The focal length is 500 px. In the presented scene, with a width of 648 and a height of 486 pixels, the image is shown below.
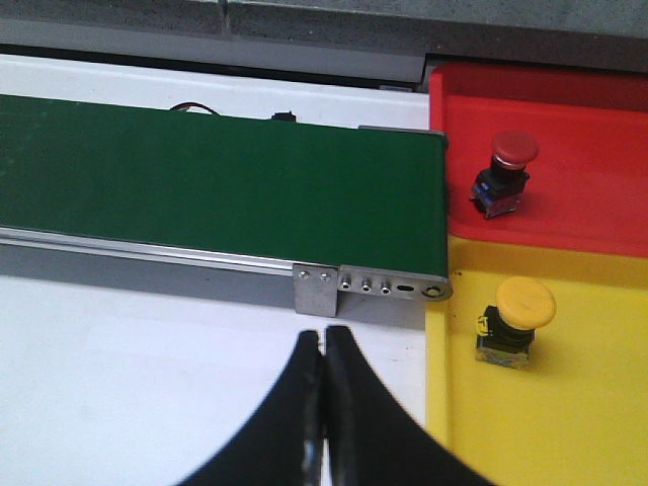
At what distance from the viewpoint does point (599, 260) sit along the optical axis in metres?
0.41

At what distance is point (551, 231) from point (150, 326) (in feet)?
1.17

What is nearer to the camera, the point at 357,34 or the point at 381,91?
the point at 357,34

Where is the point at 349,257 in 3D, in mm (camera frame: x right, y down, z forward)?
(20, 19, 355)

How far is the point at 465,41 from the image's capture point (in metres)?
0.52

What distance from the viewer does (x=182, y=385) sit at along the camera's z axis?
0.37 metres

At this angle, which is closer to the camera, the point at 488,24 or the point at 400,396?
the point at 400,396

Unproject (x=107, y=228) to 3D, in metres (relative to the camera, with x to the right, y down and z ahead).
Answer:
(-0.157, -0.002, 0.369)

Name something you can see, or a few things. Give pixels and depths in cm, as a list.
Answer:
- red tray (597, 217): 46.4 cm
- red button (506, 167): 41.8 cm
- yellow tray (587, 415): 35.3 cm
- yellow button (518, 317): 32.2 cm

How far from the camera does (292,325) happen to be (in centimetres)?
39.9

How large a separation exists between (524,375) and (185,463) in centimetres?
24.9

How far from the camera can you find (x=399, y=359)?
0.38 metres

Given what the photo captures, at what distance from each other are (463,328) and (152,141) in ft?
0.99

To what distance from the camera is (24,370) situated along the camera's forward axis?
37.4 centimetres

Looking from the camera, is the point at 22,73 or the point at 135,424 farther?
the point at 22,73

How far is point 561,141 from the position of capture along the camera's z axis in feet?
1.74

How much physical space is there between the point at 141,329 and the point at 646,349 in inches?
15.40

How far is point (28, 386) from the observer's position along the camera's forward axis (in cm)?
36.6
